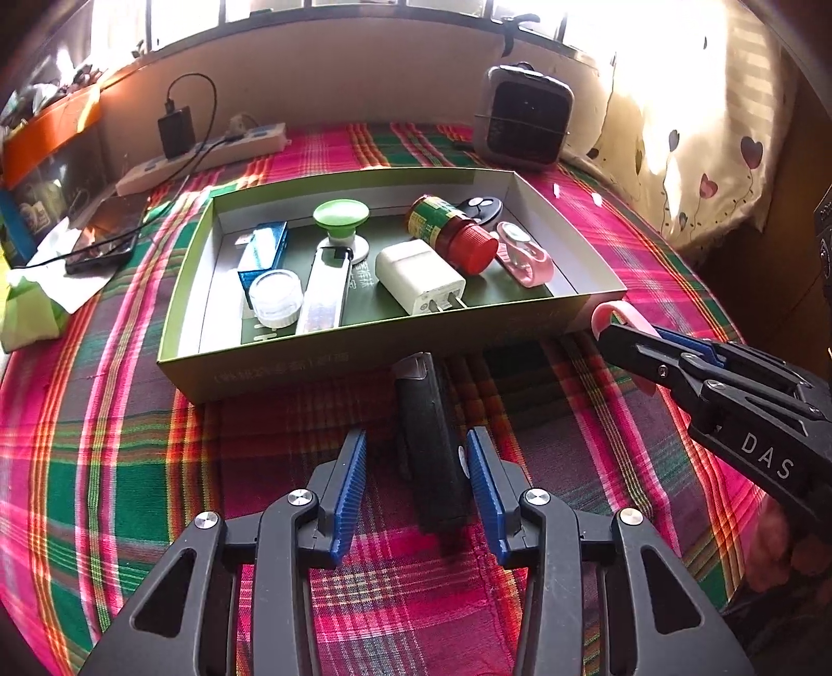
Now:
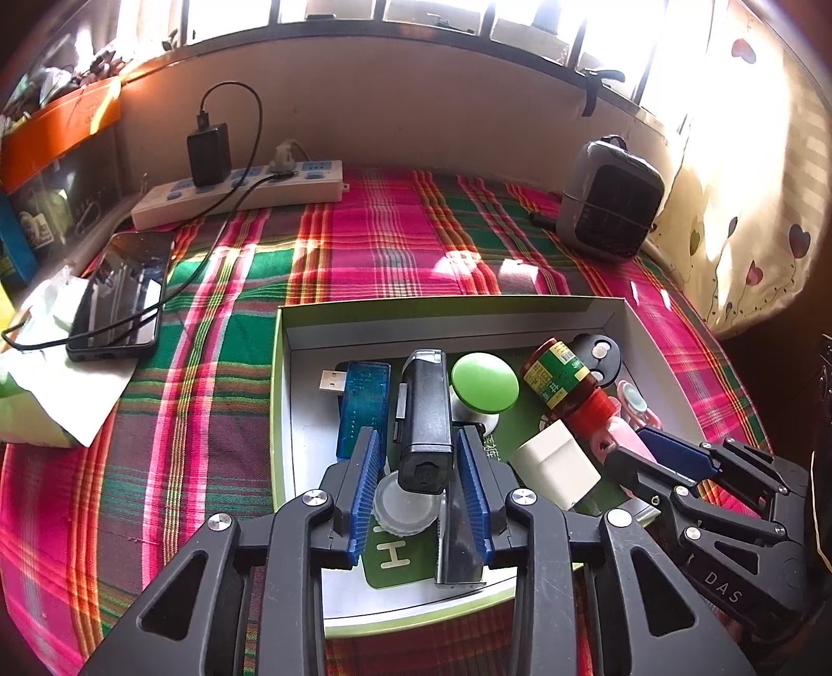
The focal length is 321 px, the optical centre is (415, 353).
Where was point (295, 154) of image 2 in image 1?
[246, 123]
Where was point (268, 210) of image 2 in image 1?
[223, 166]
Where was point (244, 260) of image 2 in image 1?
[201, 197]
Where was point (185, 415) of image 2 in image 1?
[144, 286]
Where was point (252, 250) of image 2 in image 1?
[208, 190]
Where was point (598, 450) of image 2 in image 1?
[474, 270]
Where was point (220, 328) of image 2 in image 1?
[177, 232]
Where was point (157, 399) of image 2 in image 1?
[127, 284]
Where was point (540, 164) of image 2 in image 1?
[469, 105]
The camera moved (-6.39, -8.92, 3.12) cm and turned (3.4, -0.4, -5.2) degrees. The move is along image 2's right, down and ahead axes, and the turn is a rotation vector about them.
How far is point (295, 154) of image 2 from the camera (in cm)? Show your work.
In image 1: (246, 123)
Lens distortion: too large to triangulate
Depth by eye ≈ 31.6 cm
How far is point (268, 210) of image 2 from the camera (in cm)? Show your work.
In image 1: (223, 166)
Lens distortion: too large to triangulate
Depth by eye ≈ 28.0 cm
